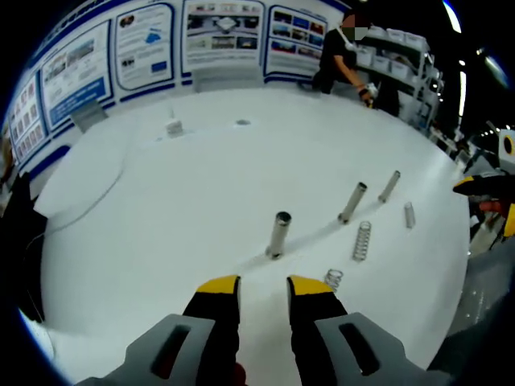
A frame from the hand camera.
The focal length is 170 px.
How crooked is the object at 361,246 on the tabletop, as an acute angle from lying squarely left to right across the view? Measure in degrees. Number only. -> 59
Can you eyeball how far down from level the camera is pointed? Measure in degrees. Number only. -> 43
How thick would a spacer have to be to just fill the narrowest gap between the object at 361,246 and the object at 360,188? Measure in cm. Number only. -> 1.6
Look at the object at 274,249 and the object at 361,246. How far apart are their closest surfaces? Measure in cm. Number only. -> 8.0
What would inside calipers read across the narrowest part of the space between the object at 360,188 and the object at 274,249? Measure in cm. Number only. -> 8.8
